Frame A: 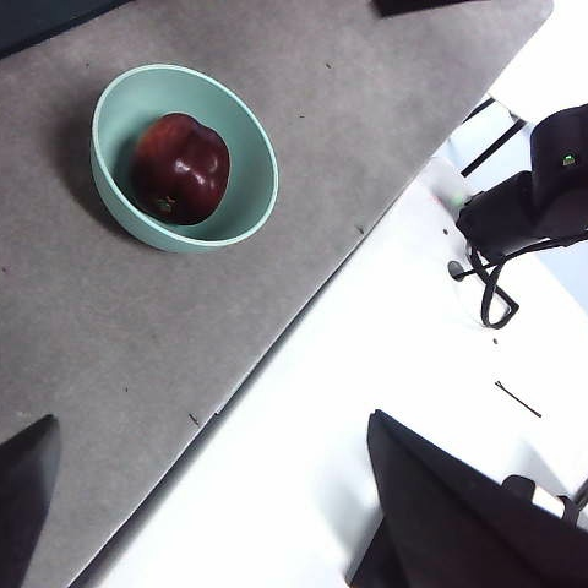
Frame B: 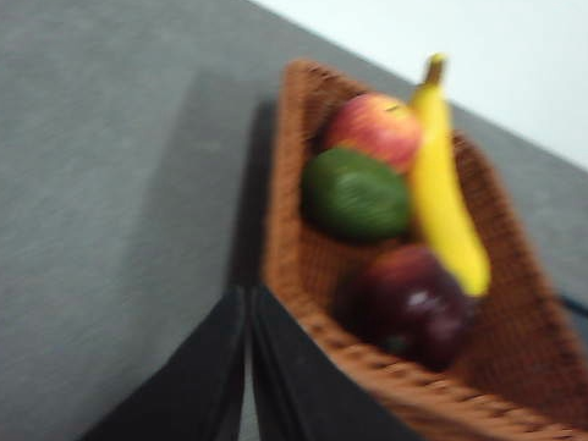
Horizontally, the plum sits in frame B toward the right.
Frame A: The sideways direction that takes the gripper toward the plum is left.
